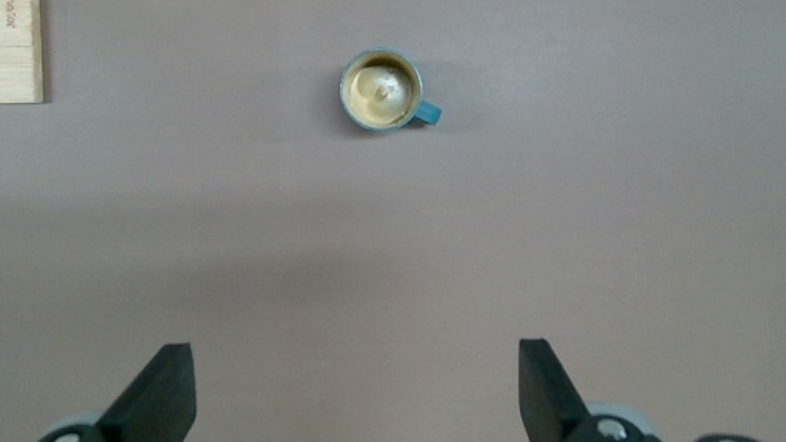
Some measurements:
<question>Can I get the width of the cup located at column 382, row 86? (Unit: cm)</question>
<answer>9.0 cm</answer>
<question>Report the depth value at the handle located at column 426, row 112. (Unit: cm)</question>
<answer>61.6 cm</answer>
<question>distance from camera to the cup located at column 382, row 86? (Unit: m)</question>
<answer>0.625 m</answer>
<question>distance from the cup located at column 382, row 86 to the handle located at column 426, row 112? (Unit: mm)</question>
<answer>58 mm</answer>
